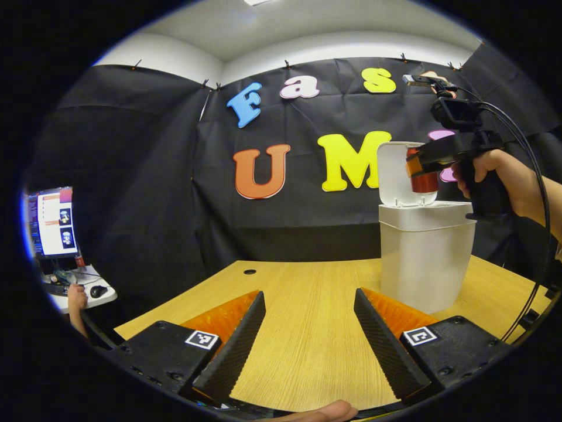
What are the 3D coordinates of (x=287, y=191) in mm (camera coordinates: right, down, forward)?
(29, -97, 837)

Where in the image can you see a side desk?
(100, 300)

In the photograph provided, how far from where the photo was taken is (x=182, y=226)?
90.4 centimetres

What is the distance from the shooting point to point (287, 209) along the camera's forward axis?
822 millimetres

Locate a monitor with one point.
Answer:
(52, 223)

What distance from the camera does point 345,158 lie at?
2.527 ft

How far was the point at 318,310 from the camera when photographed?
38.3 cm

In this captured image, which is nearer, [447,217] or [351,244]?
[447,217]

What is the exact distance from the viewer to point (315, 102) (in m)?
0.804

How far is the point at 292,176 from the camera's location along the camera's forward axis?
2.750 feet

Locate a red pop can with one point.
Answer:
(425, 181)

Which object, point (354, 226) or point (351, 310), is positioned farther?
point (354, 226)

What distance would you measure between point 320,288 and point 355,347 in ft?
0.909

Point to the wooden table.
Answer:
[312,316]

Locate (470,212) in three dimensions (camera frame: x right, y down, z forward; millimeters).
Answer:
(339, -1, 208)

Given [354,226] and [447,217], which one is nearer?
[447,217]

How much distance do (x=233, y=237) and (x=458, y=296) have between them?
3.094ft

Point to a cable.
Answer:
(544, 193)

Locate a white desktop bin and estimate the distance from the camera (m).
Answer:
[427, 258], 0.243 m

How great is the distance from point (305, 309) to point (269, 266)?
1.214 ft

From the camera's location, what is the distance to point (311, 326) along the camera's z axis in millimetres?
320

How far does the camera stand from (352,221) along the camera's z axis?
72.8 centimetres

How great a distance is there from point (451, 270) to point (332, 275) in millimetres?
410
